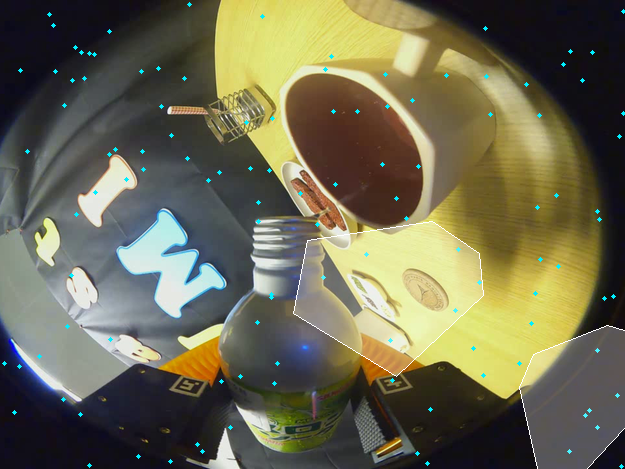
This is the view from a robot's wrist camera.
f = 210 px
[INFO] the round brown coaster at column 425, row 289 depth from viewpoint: 0.293 m.
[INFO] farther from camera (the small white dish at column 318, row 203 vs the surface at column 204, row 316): The surface at column 204, row 316.
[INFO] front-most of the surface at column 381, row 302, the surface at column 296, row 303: The surface at column 296, row 303.
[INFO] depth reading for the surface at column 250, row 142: 0.607 m.
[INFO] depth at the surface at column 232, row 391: 0.069 m.
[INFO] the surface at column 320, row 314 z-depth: 0.077 m.
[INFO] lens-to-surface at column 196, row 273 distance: 0.628 m.
